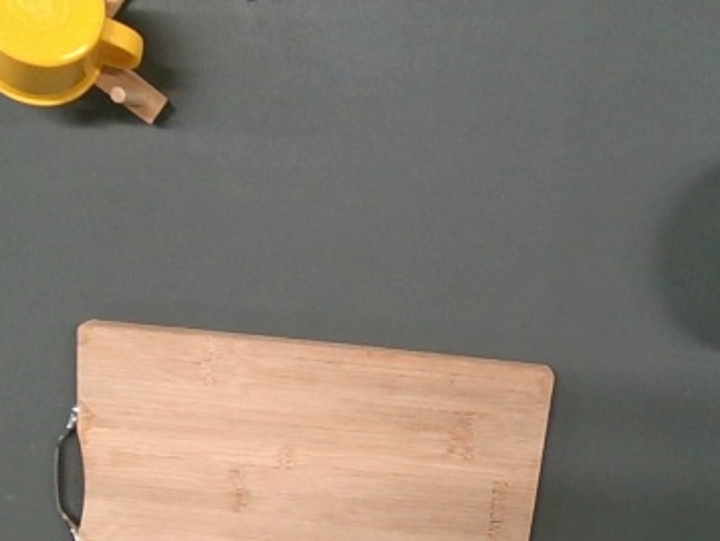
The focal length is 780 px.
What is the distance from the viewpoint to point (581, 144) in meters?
0.527

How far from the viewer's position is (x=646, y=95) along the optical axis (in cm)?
52.1

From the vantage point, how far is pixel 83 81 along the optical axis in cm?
48.9

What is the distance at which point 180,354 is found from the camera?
0.548 meters

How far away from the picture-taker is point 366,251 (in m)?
0.543

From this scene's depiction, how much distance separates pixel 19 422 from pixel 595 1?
49.4cm

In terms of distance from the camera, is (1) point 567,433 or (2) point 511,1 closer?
(2) point 511,1

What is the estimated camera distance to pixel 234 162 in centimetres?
54.0

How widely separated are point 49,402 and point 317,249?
0.227 metres

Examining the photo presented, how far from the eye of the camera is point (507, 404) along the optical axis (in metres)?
0.538

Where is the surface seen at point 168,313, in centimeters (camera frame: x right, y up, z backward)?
(-13.5, -3.1, -55.5)

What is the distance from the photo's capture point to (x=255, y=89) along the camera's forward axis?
0.533 metres

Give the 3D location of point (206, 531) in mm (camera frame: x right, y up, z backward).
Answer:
(-114, -193, -565)

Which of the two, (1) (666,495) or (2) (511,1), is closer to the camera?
(2) (511,1)

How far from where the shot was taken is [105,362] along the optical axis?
1.807 ft

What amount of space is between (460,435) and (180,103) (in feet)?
0.967

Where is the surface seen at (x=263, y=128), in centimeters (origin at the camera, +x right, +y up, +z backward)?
(-6.4, 9.3, -53.6)

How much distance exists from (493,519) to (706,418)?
17.0cm

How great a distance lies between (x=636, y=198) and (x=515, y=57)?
12.4 centimetres

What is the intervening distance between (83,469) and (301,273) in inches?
8.51
